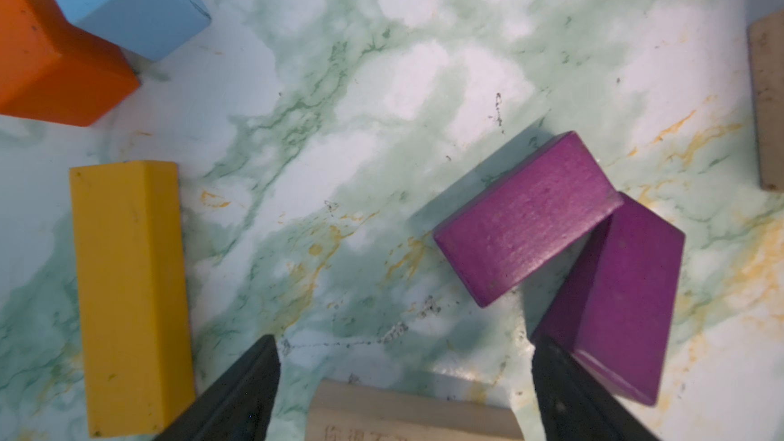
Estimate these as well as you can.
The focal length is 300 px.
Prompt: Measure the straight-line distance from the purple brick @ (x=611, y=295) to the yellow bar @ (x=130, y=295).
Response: 6.5 inches.

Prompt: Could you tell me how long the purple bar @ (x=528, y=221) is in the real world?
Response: 2.3 inches.

